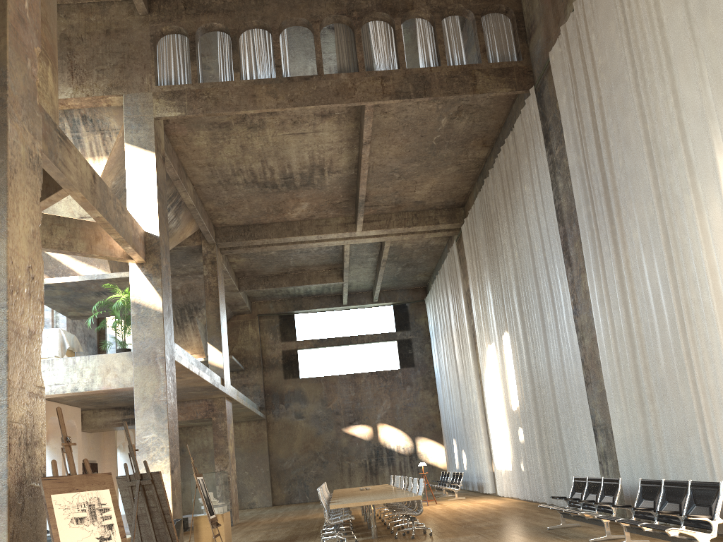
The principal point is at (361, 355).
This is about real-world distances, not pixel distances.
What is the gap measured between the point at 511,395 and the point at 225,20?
11.1 metres

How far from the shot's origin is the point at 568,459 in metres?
12.9

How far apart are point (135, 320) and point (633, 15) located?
31.8 ft

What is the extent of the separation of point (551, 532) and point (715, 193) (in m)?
5.64

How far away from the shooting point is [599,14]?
968 cm

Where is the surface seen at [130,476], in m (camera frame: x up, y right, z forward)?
(-1.34, -2.55, 6.85)

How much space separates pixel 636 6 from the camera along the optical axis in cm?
860

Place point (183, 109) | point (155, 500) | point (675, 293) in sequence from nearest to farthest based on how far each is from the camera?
point (155, 500) → point (675, 293) → point (183, 109)

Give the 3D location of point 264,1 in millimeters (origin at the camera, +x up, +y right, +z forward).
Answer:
(7568, -2076, 13267)

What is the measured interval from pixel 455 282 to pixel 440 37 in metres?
9.78

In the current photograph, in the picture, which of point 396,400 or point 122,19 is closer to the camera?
point 122,19

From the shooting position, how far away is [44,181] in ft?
30.2

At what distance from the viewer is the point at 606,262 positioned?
1021 centimetres

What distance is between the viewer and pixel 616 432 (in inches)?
412

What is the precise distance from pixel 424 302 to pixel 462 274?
846 centimetres

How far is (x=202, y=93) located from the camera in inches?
505

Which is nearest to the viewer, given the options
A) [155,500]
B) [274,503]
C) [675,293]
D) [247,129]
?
[155,500]

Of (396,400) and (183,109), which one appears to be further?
(396,400)

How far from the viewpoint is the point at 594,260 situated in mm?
10678

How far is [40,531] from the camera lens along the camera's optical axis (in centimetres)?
515

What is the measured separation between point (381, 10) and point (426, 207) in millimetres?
7434

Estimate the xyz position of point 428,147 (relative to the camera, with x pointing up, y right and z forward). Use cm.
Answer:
(543, 177, 1626)

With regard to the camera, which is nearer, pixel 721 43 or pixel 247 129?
pixel 721 43
